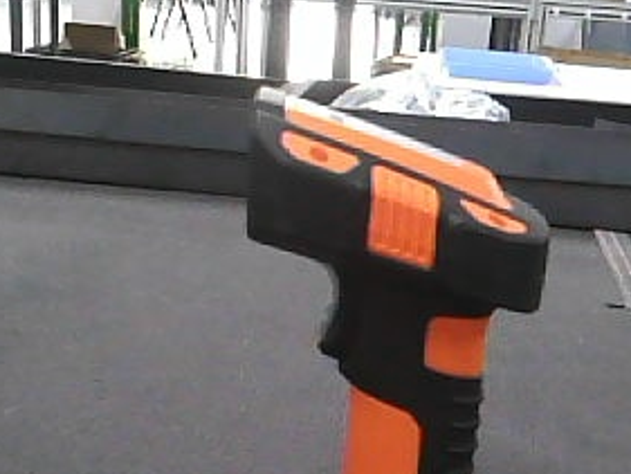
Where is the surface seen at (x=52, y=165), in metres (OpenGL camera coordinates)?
(-0.237, 0.064, -1.011)

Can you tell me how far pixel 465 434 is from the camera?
363 mm

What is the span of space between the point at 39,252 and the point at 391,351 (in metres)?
0.500

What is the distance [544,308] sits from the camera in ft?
2.427

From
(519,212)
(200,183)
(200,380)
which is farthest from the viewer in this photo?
(200,183)

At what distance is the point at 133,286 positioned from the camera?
2.430 feet

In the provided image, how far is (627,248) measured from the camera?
0.895 meters

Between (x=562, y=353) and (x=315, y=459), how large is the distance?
210 mm

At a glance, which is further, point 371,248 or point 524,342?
point 524,342

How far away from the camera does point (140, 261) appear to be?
0.795 m

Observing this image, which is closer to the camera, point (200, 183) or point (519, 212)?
point (519, 212)

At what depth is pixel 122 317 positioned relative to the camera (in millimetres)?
680

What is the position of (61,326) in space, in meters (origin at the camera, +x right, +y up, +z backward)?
(-0.151, -0.054, -0.662)

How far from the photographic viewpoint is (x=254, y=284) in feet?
2.492

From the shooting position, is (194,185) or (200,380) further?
(194,185)

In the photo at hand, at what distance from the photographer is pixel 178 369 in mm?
610

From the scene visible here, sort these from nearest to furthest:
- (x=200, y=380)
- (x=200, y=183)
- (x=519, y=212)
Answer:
(x=519, y=212)
(x=200, y=380)
(x=200, y=183)

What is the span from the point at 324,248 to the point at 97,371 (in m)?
0.310

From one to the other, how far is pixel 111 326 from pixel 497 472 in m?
0.266

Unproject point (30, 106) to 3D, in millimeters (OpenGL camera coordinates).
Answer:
(-254, 116, -1002)

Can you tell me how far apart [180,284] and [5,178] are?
1.057ft

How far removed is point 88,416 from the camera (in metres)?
0.546

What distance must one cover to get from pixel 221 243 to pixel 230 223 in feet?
0.197
